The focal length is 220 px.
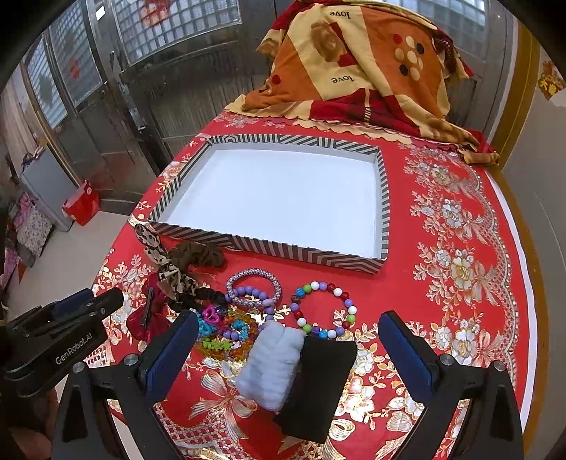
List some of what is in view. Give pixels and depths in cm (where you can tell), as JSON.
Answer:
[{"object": "red floral tablecloth", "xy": [456, 269], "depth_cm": 23.7}, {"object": "striped tray", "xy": [269, 248], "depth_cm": 24.8}, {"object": "purple-and-white woven bracelet", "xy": [253, 287]}, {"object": "brown scrunchie", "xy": [198, 255], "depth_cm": 24.2}, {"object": "folded blanket", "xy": [371, 67]}]

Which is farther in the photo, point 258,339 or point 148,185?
point 148,185

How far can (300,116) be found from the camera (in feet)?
1.477

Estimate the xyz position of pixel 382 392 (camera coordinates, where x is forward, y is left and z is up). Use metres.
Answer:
(0.176, -0.101, -0.148)

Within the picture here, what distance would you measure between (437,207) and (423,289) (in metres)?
0.159

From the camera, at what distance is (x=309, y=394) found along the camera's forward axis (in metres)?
0.166

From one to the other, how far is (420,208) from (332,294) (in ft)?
0.677

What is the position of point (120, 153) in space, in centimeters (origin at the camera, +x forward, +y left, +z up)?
(102.4, 109.2, 64.5)

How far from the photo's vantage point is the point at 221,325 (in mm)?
214

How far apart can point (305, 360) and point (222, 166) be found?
352 millimetres

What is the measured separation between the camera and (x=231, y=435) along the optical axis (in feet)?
0.533

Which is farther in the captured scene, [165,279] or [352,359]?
[165,279]

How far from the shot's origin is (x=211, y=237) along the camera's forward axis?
26.5 centimetres

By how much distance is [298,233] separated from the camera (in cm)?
28.2

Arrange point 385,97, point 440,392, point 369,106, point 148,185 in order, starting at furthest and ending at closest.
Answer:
point 148,185, point 369,106, point 385,97, point 440,392

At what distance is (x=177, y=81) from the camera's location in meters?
0.656

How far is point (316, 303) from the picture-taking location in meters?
0.236

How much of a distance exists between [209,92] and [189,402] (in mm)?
1008
